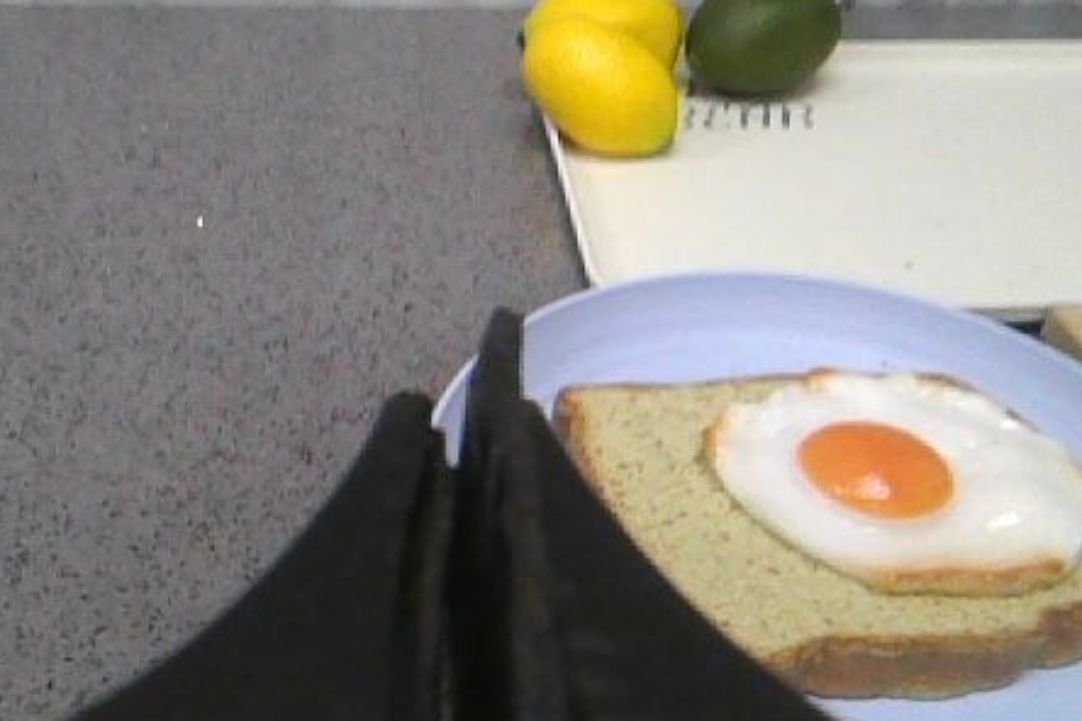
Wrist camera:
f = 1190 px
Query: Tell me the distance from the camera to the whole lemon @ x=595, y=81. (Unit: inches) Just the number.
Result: 21.4
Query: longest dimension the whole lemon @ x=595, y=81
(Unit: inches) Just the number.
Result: 3.3
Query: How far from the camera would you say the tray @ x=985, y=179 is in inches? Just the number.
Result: 21.8
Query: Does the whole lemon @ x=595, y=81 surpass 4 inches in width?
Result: no
